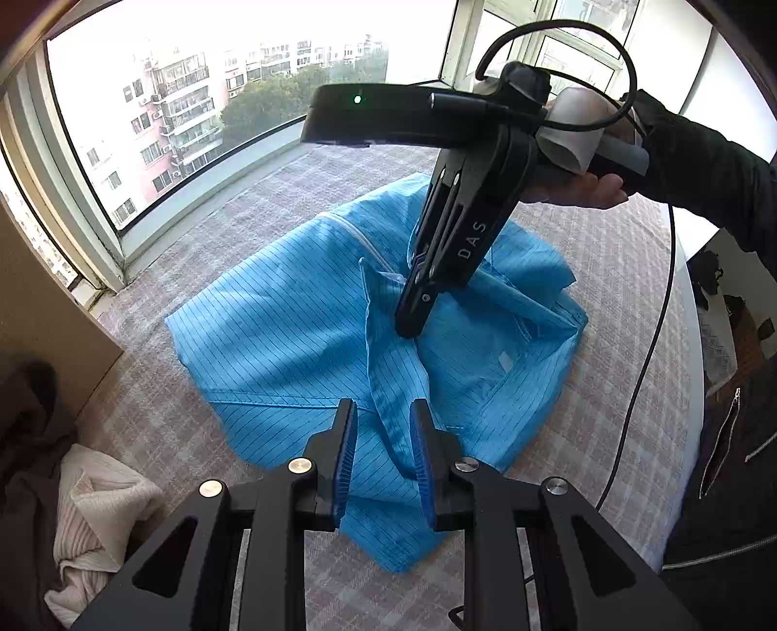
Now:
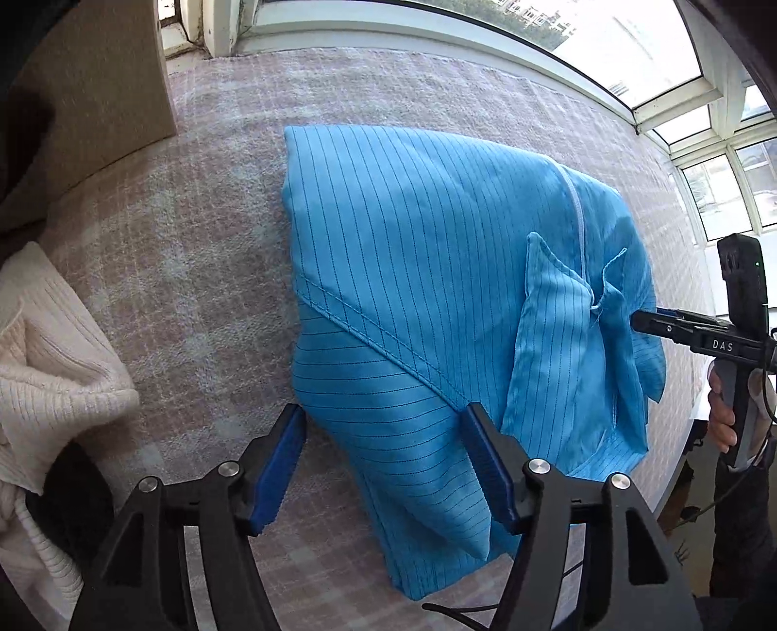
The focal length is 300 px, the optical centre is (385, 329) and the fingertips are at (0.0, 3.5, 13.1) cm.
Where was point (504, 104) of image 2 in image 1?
[300, 189]
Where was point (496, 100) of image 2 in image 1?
[292, 192]
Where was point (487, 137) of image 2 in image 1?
[290, 228]
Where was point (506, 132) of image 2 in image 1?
[306, 211]
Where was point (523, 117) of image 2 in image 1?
[319, 185]
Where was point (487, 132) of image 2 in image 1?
[291, 224]
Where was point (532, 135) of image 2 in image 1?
[331, 193]
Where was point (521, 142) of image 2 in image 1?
[321, 208]
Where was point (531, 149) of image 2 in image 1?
[329, 207]
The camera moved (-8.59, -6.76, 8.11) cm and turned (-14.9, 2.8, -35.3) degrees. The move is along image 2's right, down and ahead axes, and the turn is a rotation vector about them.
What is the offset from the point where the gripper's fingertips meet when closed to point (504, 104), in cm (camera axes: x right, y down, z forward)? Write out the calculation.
In image 1: (300, 189)
Lens distortion: too large to triangulate
Depth by eye: about 14.7 cm
Right of the camera: about 8.1 cm
Down from the camera: about -15.2 cm
From the fingertips = (right, down, depth) - fingertips = (8.1, -15.2, 14.7) - (0.0, 3.5, 13.1) = (8.1, -18.7, 1.6) cm
Between the fingers? no
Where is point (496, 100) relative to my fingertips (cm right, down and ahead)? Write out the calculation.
In image 1: (292, 192)
Lens distortion: too large to triangulate
Depth by eye: about 14.5 cm
Right of the camera: about 7.4 cm
Down from the camera: about -15.3 cm
From the fingertips = (right, down, depth) - fingertips = (7.4, -15.3, 14.5) - (0.0, 3.5, 13.1) = (7.4, -18.8, 1.4) cm
Between the fingers? no
